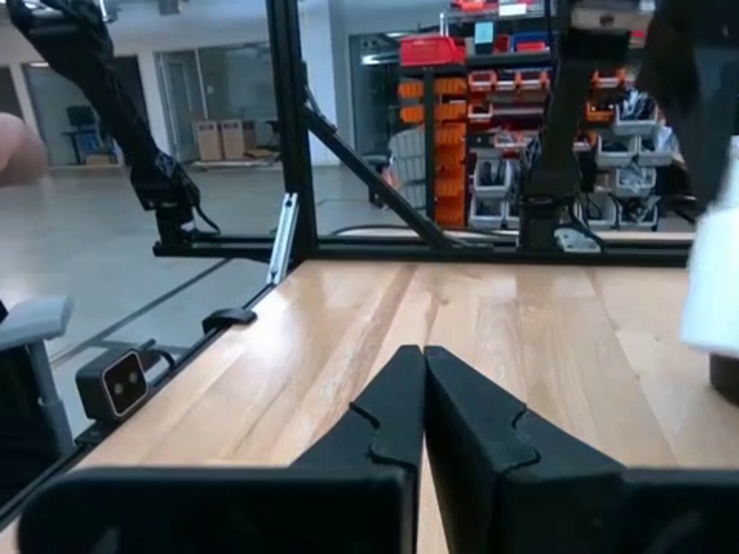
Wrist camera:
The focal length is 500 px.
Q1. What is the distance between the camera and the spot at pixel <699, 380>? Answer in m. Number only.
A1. 0.416

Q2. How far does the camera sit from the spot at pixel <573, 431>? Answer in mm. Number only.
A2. 365

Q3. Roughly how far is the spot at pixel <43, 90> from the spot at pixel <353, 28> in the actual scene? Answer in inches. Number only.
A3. 111.6

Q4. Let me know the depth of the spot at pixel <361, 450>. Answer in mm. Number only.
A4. 62

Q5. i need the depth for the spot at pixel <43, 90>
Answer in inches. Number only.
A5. 175.5

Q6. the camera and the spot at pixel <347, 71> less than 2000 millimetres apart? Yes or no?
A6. No

